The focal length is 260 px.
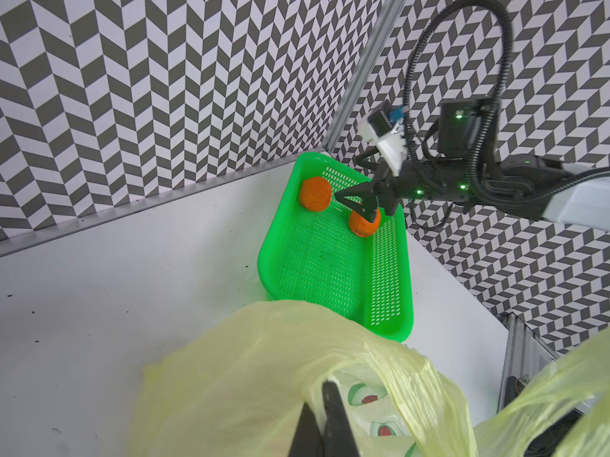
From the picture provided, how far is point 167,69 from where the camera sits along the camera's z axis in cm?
35.2

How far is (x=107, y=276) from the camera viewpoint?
0.368m

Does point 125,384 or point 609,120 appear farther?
point 609,120

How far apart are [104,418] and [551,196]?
1.824 feet

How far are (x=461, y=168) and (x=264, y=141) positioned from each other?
405 mm

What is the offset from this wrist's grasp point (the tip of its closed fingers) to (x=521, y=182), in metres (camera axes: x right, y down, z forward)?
(0.251, -0.106, 0.207)

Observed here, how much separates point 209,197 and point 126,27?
0.272m

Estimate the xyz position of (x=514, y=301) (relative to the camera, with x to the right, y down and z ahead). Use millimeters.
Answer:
(553, 181, 658)

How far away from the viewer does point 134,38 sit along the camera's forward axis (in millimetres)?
307

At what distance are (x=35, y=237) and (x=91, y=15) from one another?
0.281 m

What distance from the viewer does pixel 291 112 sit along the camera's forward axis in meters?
0.594

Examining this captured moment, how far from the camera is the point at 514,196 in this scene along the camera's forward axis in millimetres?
306

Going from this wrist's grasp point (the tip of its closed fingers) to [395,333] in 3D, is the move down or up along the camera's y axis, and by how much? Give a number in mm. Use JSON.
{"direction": "down", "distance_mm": 99}

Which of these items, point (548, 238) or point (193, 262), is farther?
point (548, 238)

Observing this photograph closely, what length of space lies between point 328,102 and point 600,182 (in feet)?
1.772

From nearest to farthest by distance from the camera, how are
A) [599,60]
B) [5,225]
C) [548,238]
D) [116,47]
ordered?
[116,47], [5,225], [599,60], [548,238]

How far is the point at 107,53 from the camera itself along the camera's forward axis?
298mm

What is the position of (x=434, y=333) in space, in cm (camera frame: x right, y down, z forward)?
(28.1, 21.3, 53.9)

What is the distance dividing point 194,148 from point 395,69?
50.6 cm

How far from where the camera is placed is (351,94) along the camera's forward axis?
69.6cm

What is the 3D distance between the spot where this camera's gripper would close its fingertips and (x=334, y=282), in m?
0.427

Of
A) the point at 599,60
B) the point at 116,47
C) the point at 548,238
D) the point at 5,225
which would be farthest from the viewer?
the point at 548,238

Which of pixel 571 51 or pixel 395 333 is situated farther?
pixel 571 51

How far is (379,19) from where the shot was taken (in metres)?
0.596

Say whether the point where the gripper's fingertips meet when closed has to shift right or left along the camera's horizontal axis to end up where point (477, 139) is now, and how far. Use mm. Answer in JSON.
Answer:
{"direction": "right", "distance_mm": 205}

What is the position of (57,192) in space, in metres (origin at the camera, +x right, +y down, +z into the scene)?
(-0.333, -0.044, 0.354)

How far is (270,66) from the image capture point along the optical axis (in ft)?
1.536
